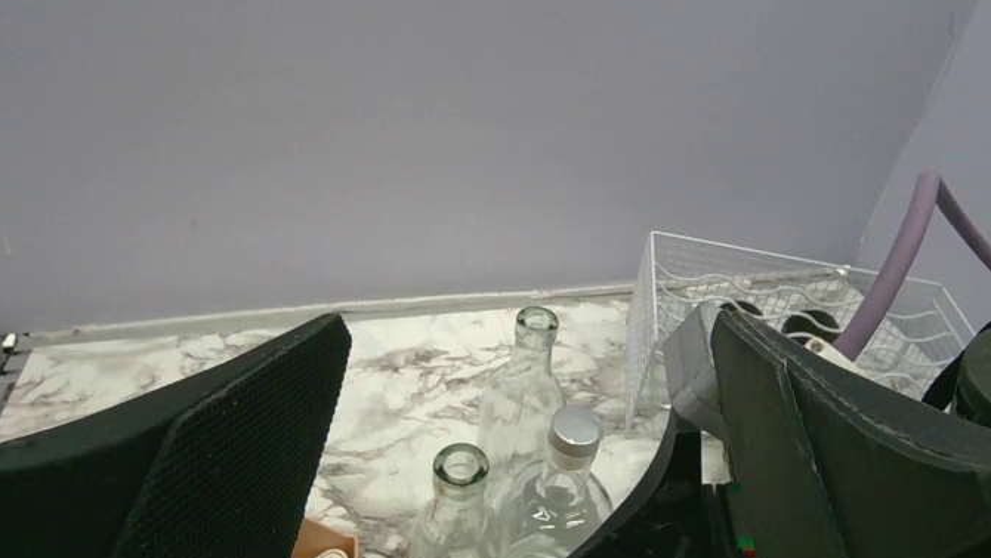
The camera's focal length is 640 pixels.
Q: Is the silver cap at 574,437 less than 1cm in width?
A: no
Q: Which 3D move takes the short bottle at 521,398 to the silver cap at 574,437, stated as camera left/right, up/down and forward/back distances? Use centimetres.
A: right: 3.7, down: 0.8, back: 6.7
